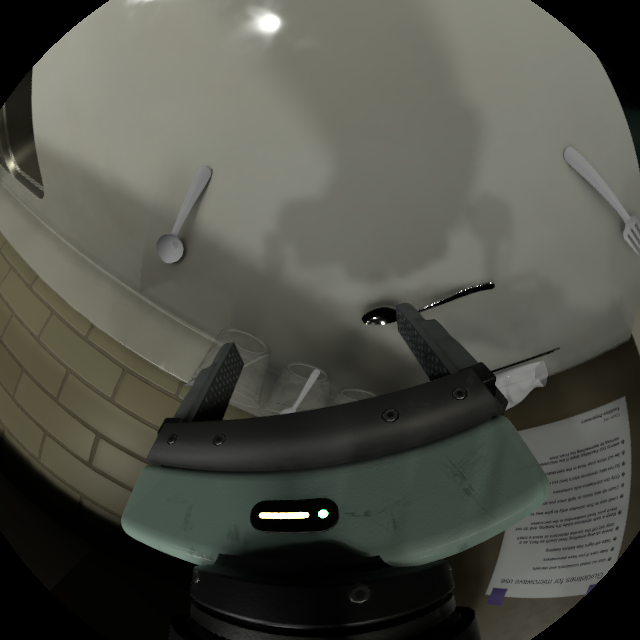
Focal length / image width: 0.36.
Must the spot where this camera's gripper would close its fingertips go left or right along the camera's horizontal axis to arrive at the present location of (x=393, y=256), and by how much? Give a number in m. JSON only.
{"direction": "right", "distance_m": 0.063}

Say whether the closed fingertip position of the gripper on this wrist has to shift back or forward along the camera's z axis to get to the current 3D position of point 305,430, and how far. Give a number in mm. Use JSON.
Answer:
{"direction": "back", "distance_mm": 95}

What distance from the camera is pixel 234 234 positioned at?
7.76 inches

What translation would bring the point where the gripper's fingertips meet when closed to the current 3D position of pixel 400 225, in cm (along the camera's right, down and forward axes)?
(6.2, -8.1, 0.1)

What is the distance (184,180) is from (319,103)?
5.24 inches

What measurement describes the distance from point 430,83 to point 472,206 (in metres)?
0.09

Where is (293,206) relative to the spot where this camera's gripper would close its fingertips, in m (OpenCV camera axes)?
(-0.017, -0.098, 0.009)

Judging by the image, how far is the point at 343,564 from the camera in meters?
0.02

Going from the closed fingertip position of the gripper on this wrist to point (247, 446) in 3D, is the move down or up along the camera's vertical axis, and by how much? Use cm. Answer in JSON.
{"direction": "down", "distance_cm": 2.4}

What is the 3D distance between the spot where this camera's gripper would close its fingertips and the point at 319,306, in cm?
10.8

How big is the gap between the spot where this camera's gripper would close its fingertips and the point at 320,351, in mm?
197

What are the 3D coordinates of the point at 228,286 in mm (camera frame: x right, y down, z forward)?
(-113, -41, 268)

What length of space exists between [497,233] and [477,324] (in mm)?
115

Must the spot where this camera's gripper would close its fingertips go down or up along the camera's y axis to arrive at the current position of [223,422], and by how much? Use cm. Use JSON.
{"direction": "down", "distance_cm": 2.2}

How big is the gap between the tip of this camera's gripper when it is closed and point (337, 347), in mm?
176

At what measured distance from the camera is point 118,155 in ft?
0.41

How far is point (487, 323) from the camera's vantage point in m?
0.20

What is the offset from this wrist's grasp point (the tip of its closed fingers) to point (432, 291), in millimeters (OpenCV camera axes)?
(107, -38, 43)

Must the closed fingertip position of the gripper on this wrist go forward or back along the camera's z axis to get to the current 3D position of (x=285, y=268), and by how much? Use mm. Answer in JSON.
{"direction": "forward", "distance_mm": 68}

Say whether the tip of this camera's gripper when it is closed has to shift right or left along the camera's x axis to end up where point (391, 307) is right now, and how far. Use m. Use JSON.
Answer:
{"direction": "right", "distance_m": 0.071}
